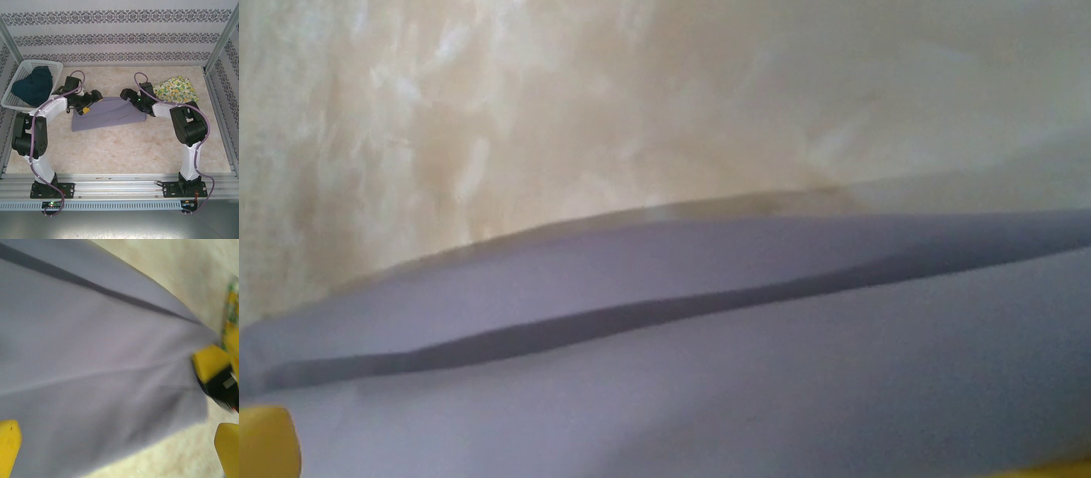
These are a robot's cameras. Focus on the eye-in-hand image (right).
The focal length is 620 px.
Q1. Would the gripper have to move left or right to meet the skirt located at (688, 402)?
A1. To bring the tool in line with the skirt located at (688, 402), nudge it right.

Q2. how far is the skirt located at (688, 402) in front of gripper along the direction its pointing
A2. The skirt located at (688, 402) lies ahead of the gripper tips, along the gripper axis, by 3.4 cm.

